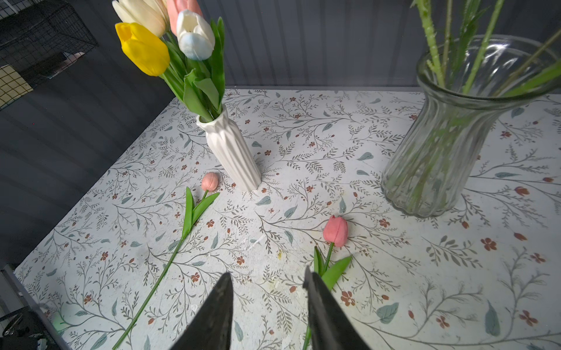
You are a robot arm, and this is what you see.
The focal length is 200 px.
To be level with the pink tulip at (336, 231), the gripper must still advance 17.2 cm.
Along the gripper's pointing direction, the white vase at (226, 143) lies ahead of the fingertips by 24.8 cm.
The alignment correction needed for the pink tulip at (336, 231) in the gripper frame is 9.7 cm to the right and 12.5 cm down.
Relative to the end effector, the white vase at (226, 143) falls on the left.
